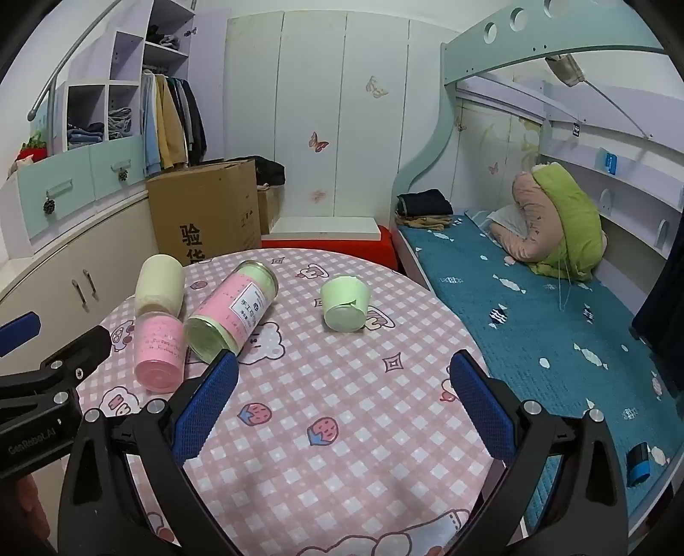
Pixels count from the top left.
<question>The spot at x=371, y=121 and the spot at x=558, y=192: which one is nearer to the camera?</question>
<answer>spot at x=558, y=192</answer>
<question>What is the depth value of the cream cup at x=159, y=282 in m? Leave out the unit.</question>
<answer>0.29</answer>
